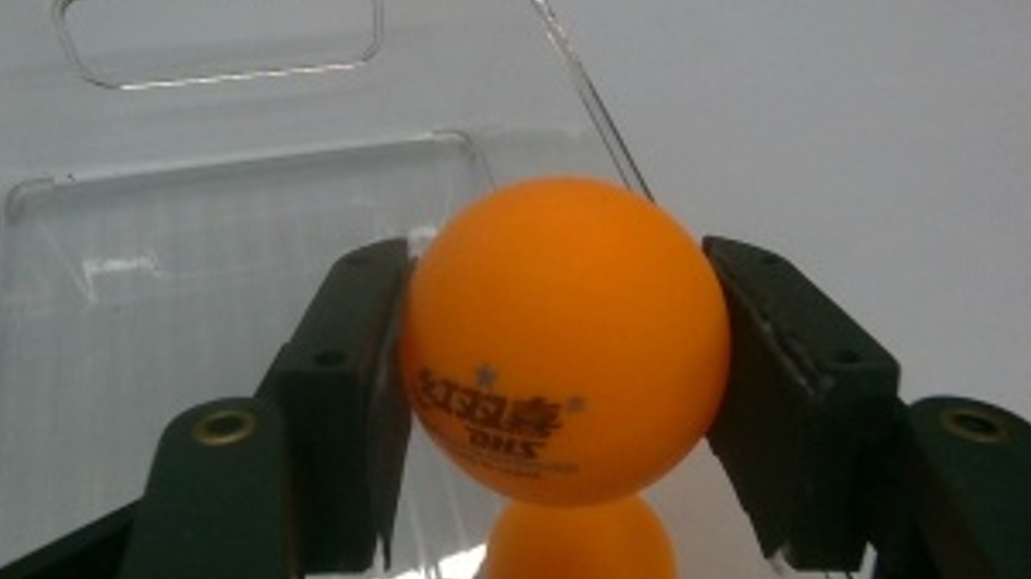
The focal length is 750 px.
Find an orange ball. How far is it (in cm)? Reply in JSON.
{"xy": [566, 330], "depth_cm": 7.0}
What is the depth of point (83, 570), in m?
0.063
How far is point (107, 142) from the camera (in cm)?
24.9
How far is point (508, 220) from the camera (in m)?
0.075
